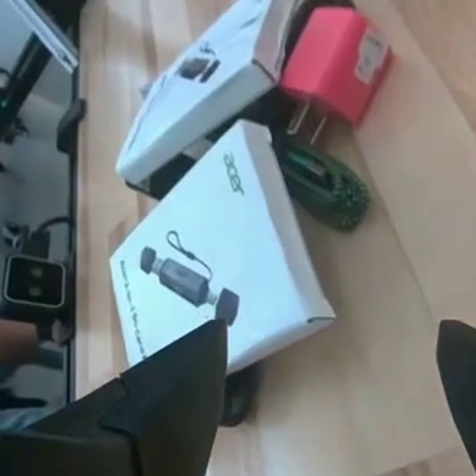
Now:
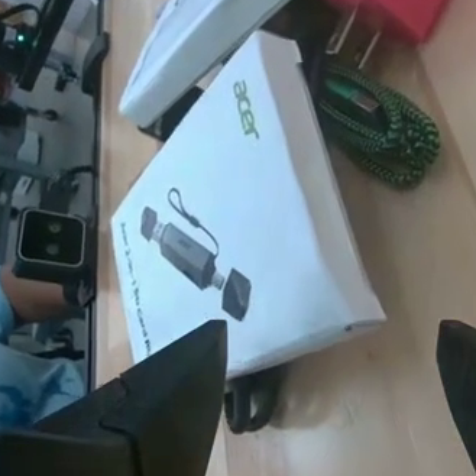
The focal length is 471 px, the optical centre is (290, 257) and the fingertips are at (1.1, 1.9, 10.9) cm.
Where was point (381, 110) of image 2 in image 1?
[328, 174]
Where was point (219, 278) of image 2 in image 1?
[212, 296]
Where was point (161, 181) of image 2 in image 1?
[161, 226]
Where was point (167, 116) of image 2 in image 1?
[156, 176]
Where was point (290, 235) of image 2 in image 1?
[268, 260]
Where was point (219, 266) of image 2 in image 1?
[212, 287]
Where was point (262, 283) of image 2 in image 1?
[247, 296]
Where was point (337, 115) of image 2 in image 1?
[297, 177]
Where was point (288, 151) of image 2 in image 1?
[266, 203]
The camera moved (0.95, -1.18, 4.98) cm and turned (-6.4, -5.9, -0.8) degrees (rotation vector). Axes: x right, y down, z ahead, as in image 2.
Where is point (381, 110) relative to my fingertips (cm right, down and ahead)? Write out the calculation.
Match in image 1: (328, 174)
Lens distortion: small
Without the rotation = (328, 174) rotated by (6.4, 5.9, 0.8) degrees = (381, 118)
Disparity in y = 118 − 110 = 8 px, too small to triangulate
Depth ≈ 15.0 cm
Right of the camera = (x − centre x) × depth / focal length = (381 − 290) × 15.0 / 471 = 2.9 cm
Down from the camera = (y − centre y) × depth / focal length = (110 − 257) × 15.0 / 471 = -4.7 cm
Offset = (right, down, depth) − fingertips = (2.9, -4.7, 15.0) − (1.1, 1.9, 10.9) = (1.8, -6.6, 4.1) cm
Between the fingers? no
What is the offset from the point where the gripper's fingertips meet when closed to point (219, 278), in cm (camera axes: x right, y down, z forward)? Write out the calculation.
Match in image 1: (212, 296)
Lens distortion: small
Without the rotation = (212, 296) rotated by (6.4, 5.9, 0.8) degrees = (261, 242)
Disparity in x = 261 − 219 = 42 px
Pixels from centre = 261 − 290 = -29 px
Depth = (focal length × move right − pixels from centre × move ahead) / disparity = (471 × 0.95 − (-29) × 4.98) / 42 = (447.45 − (-144.42)) / 42 = 591.87 / 42 = 14.1 cm
Right of the camera = (x − centre x) × depth / focal length = (219 − 290) × 14.1 / 471 = -2.1 cm
Down from the camera = (y − centre y) × depth / focal length = (278 − 257) × 14.1 / 471 = 0.6 cm
Offset = (right, down, depth) − fingertips = (-2.1, 0.6, 14.1) − (1.1, 1.9, 10.9) = (-3.2, -1.3, 3.2) cm
Between the fingers? no
